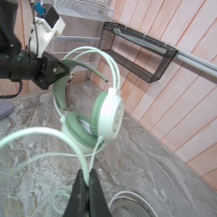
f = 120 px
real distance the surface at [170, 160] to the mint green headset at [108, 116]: 54.9cm
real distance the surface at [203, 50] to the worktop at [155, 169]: 49.1cm
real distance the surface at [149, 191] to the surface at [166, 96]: 41.5cm
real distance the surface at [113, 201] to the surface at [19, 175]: 32.2cm
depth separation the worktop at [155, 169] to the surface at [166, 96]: 9.5cm
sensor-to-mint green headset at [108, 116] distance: 23.3cm
